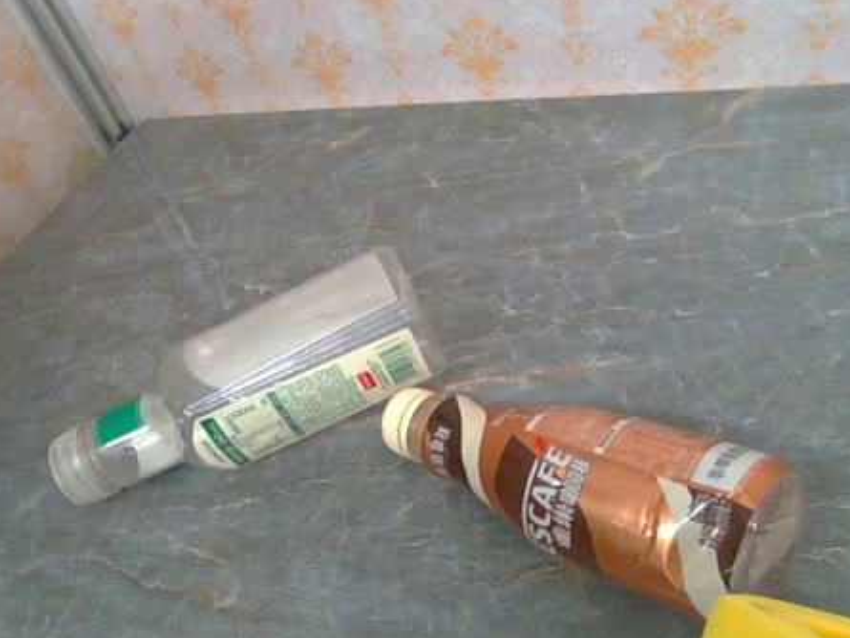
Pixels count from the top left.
breadth of the bottle seen at <318, 354> (centimetres): 6.7
the bottle seen at <318, 354> span (centimetres): 20.3
